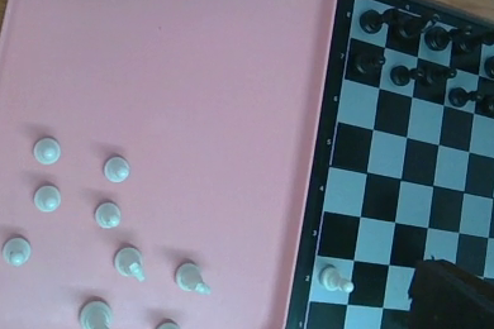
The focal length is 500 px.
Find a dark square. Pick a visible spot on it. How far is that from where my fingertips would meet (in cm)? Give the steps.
Where the fingertips would meet: at (181, 290), depth ≈ 9.5 cm
Dark square: at (352, 141), depth ≈ 35.9 cm
Ahead = object depth - fingertip depth = 35.9 - 9.5 = 26.4 cm
Right of the fingertips ≈ 12.6 cm
Down from the fingertips ≈ -1.4 cm
Total distance = √(ahead² + right² + down²) = √(26.4² + 12.6² + (-1.4)²) = 29.3 cm
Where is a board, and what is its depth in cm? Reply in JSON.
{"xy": [423, 179], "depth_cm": 37.7}
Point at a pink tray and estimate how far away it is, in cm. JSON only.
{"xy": [164, 39], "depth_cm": 33.0}
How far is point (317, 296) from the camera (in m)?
0.345
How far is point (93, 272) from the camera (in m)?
0.308
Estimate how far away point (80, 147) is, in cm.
30.9
